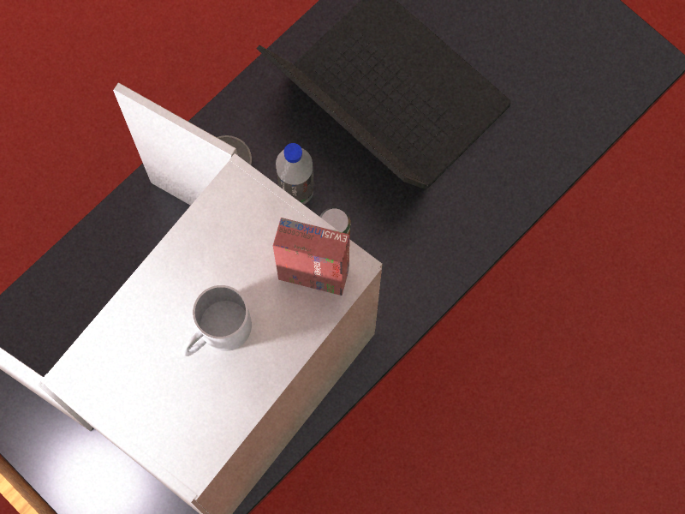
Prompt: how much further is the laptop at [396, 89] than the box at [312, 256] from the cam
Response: Around 0.69 meters

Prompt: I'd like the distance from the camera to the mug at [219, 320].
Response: Around 1.93 meters

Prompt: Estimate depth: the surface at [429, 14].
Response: Around 2.53 meters

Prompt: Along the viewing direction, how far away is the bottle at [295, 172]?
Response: Around 2.28 meters

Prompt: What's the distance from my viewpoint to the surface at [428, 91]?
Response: Around 2.47 meters

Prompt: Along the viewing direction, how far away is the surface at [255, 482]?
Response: Around 2.28 meters

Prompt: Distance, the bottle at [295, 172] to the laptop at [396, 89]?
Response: Around 0.30 meters

